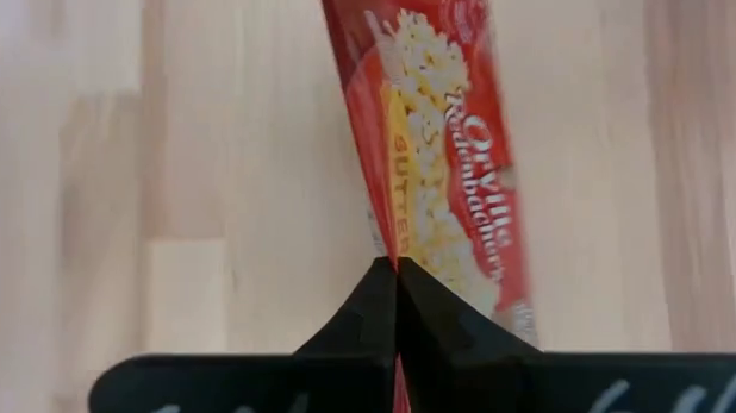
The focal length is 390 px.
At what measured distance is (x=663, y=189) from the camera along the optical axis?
174mm

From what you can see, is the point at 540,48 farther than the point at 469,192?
Yes

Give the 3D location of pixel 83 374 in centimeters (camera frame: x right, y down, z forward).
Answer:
(-14.1, 8.3, 18.6)

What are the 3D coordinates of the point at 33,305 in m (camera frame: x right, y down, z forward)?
(-0.169, 0.050, 0.190)

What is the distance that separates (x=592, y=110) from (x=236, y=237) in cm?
17.8

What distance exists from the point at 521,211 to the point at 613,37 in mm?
93

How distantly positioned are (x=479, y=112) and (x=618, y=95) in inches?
2.90

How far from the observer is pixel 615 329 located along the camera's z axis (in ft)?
0.561

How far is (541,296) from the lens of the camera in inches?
6.86

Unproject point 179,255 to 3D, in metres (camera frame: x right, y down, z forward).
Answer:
(-0.093, 0.024, 0.187)

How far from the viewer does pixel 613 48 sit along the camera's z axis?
179 mm

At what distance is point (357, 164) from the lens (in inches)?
7.25

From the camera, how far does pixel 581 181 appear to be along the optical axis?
0.176 meters

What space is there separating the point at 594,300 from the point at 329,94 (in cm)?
15.5

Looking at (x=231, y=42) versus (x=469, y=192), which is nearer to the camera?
(x=469, y=192)

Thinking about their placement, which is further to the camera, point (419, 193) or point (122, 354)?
point (122, 354)

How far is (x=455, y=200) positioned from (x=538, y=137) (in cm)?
6.7

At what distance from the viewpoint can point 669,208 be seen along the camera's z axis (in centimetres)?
17.3

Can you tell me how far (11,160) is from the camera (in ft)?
0.643

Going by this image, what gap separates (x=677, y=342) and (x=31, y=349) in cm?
30.4

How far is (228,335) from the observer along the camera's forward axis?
0.599 feet
